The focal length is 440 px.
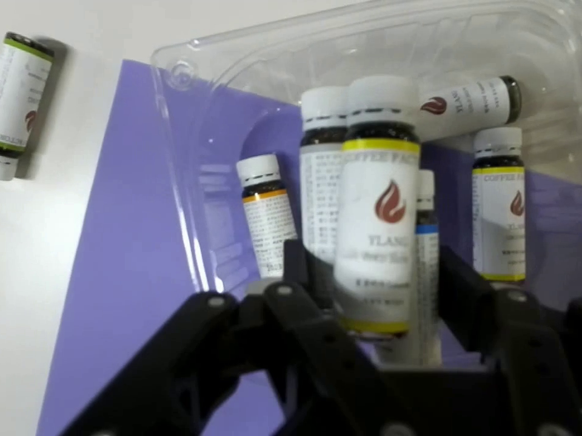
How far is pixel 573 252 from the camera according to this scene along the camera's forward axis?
0.796 ft

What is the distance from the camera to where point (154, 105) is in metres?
0.25

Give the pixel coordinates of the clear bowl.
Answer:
(445, 46)

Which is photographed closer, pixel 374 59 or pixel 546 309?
pixel 546 309

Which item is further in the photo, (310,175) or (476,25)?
(476,25)

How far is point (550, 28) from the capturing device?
0.774ft

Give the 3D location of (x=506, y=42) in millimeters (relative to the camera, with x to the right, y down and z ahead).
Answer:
(115, -94, 238)

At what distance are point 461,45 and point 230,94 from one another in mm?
128

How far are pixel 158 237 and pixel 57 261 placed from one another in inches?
2.52

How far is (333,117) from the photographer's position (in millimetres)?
154

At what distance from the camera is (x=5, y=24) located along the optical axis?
0.26 metres

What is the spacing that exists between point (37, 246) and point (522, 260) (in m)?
0.27

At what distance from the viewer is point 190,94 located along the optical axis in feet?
0.82

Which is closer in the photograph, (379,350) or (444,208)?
(379,350)

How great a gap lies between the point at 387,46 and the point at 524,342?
18.8 cm

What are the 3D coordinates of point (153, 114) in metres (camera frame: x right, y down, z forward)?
(-0.078, -0.059, 0.254)

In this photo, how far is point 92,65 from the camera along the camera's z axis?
25.5 cm

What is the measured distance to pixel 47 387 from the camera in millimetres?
271

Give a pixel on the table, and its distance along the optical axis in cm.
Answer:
(94, 33), 25.3 cm
